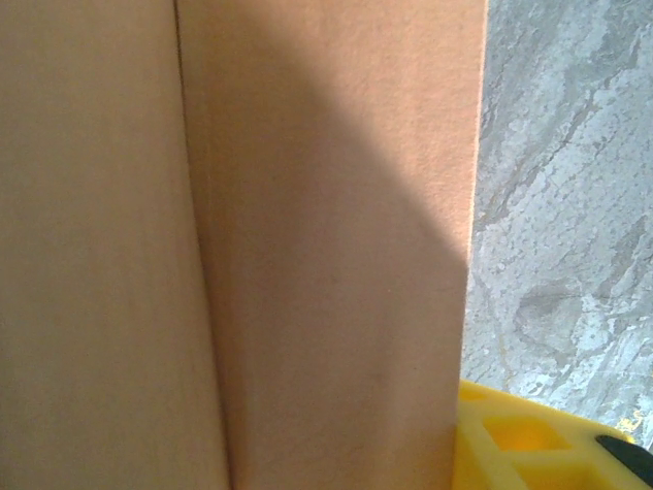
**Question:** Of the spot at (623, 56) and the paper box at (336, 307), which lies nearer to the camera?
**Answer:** the paper box at (336, 307)

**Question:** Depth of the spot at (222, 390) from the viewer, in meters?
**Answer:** 0.058 m

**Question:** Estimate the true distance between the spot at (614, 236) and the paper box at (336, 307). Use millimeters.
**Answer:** 157 mm

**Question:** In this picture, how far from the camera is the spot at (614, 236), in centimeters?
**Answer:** 16.2 cm

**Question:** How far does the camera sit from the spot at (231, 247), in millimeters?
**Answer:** 51 mm

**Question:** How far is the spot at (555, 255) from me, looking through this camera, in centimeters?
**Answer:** 16.4 cm

